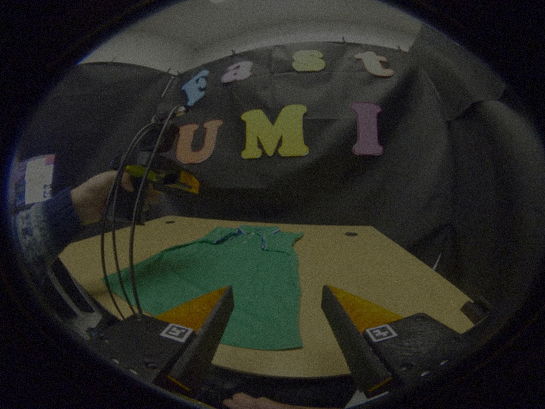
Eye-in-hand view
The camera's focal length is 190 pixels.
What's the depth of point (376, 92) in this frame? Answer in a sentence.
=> That's 648 mm.
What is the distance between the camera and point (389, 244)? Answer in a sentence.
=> I'd say 525 mm.
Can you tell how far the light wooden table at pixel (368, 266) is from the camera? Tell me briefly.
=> 381 mm or so.
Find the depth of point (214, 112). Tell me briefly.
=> Estimated at 917 mm.
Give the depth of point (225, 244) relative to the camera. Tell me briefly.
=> Close to 547 mm.
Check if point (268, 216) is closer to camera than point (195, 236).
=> No
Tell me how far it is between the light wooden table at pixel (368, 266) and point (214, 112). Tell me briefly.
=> Just about 1128 mm.
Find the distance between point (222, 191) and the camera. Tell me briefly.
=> About 937 mm from the camera.
